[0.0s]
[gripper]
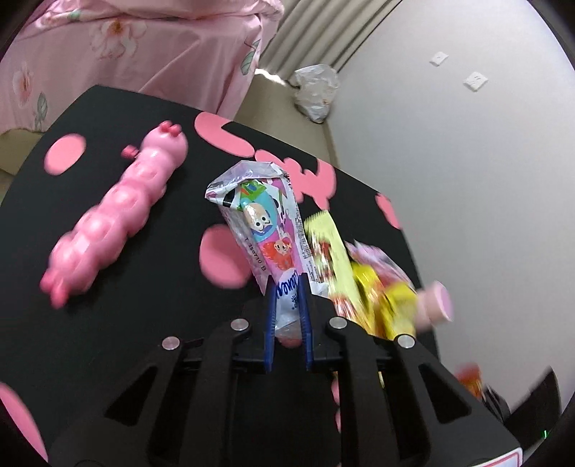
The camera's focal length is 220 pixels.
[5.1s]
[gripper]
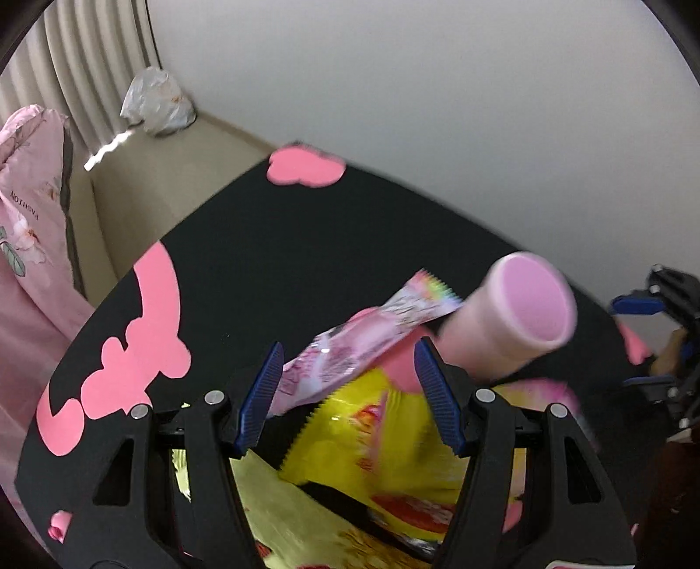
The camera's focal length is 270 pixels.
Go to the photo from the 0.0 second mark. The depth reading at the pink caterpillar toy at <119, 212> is 10 centimetres.
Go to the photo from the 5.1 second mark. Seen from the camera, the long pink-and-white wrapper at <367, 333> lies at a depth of 13 centimetres.
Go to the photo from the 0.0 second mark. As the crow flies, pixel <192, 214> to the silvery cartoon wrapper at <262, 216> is 7 centimetres.
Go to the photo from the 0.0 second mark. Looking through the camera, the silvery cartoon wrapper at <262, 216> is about 12 centimetres away.
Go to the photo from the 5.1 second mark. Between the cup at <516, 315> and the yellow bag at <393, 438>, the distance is 7 centimetres.
